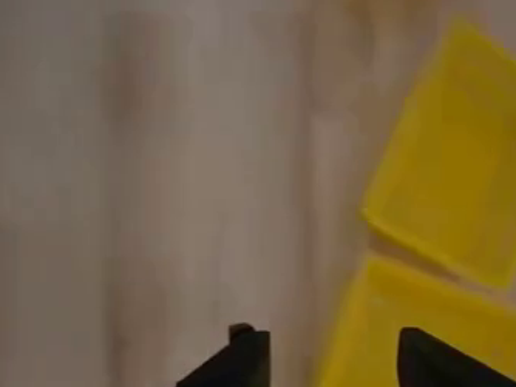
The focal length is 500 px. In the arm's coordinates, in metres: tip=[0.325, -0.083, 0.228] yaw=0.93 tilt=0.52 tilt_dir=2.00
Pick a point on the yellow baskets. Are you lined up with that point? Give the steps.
Yellow baskets: pixel (471, 153)
Where the gripper would land: (216, 332)
Gap right in the image ~ 0.201 m
Gap up in the image ~ 0.142 m
Image right, in the arm's axes = (cos(yaw), sin(yaw)) = (cos(0.93), sin(0.93)) = (0.598, 0.802)
Image up, in the arm's axes = (-sin(yaw), cos(yaw)) = (-0.802, 0.598)
Move = gap right * image right + gap up * image up = 0.201 * (0.598, 0.802) + 0.142 * (-0.802, 0.598) = (0.006, 0.246) m
New position = tip + move = (0.325, -0.083) + (0.006, 0.246) = (0.331, 0.163) m
Length of the move = sqrt(0.006**2 + 0.246**2) = 0.246 m
Lined up (within 0.02 m)? 0.246 >= 0.02, so no
